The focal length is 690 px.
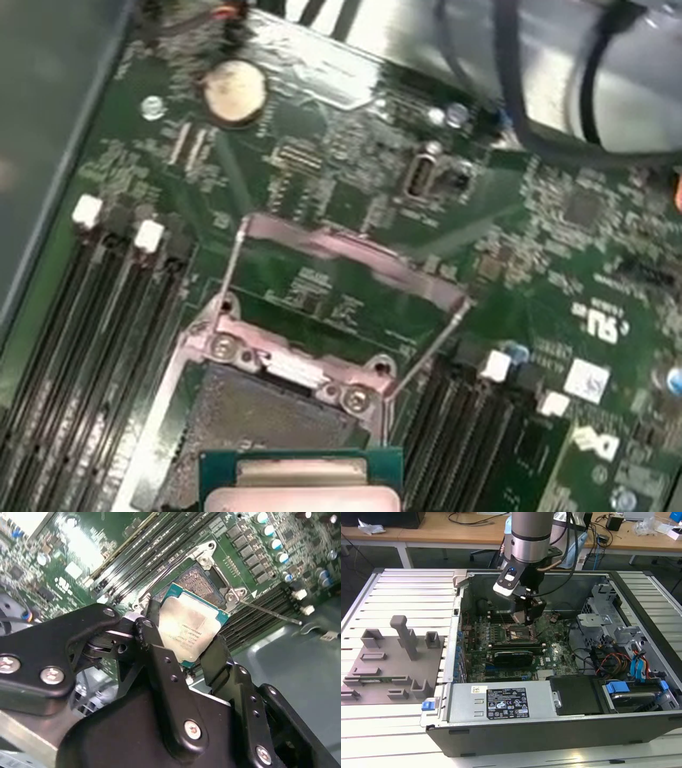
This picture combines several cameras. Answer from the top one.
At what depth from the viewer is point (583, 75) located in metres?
0.251

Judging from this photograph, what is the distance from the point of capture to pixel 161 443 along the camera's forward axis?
0.729ft

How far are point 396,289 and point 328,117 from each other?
2.44 inches

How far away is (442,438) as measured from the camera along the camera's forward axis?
9.19 inches

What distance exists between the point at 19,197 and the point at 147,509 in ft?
0.355

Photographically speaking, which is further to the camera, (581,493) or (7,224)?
(581,493)

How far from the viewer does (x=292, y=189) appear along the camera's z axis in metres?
0.232

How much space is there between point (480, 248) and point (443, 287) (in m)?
0.018

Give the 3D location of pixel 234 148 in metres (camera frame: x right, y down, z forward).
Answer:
(-0.036, -0.036, 0.230)

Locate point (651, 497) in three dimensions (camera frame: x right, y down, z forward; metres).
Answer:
(0.105, 0.082, 0.244)

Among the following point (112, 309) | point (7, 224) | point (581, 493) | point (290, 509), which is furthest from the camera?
point (581, 493)

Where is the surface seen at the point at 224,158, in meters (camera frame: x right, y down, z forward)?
(-0.039, -0.033, 0.230)

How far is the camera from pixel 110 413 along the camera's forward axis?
0.219 meters

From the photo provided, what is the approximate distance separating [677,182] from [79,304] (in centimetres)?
19.7

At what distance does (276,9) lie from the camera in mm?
244

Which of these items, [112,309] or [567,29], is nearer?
[112,309]

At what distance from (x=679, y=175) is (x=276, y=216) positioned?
0.425 ft

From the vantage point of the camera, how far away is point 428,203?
0.238 metres

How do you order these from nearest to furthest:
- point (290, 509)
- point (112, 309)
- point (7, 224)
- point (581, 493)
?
point (290, 509)
point (7, 224)
point (112, 309)
point (581, 493)

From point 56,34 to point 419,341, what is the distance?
14.6 centimetres

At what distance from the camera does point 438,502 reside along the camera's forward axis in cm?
23.2

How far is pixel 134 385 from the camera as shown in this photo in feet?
0.724
